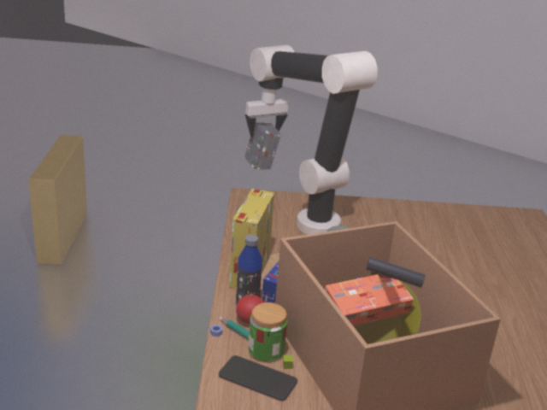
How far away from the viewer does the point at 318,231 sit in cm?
209.9

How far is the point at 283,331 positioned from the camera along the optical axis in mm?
1596

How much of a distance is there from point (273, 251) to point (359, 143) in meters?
2.66

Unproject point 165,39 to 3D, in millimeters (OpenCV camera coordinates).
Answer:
(-871, -1332, 5961)

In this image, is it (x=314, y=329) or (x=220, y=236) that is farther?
(x=220, y=236)

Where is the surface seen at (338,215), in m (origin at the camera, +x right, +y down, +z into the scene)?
(0.192, 0.031, 2.169)

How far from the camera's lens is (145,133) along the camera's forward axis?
14.738ft

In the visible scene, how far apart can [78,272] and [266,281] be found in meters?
1.58

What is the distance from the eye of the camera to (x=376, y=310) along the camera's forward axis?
5.012 ft

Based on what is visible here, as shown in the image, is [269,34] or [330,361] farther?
[269,34]

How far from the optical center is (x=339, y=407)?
1472 millimetres

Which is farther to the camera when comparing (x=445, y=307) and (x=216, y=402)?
(x=445, y=307)

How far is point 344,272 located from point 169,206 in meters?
2.06

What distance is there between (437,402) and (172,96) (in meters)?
3.91

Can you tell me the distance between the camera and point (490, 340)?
1.46 meters

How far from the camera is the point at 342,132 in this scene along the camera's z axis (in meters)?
1.96

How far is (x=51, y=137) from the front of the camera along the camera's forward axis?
4.34 metres
